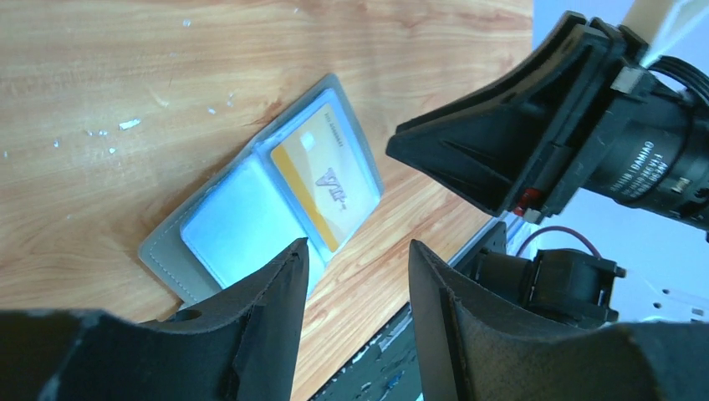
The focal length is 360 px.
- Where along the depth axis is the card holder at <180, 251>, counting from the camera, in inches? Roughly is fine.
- about 6 in
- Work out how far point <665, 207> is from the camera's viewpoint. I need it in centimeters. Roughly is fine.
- about 18 cm
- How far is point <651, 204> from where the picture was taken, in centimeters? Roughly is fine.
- about 18 cm
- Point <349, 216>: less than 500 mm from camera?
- yes
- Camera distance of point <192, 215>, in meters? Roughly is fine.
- about 0.16 m
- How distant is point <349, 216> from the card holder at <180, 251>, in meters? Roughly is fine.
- about 0.12 m
